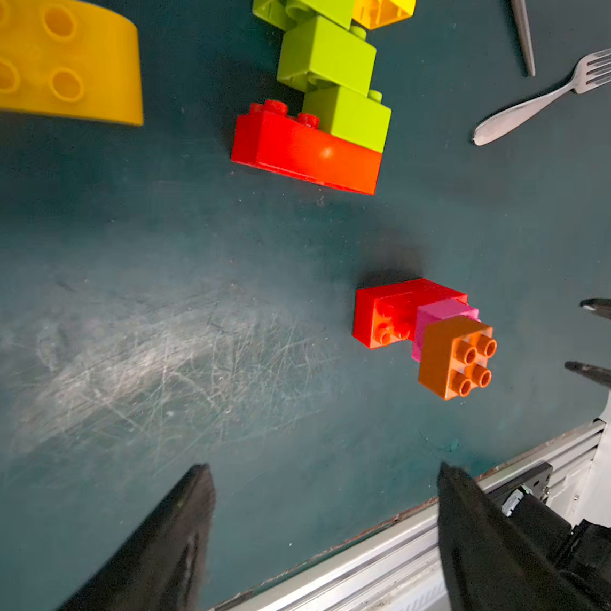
forward reach from the gripper tips to the loose yellow brick near x=16, y=53	6cm
the loose yellow brick near x=16, y=53 left-right offset from the jaws	Left 9cm
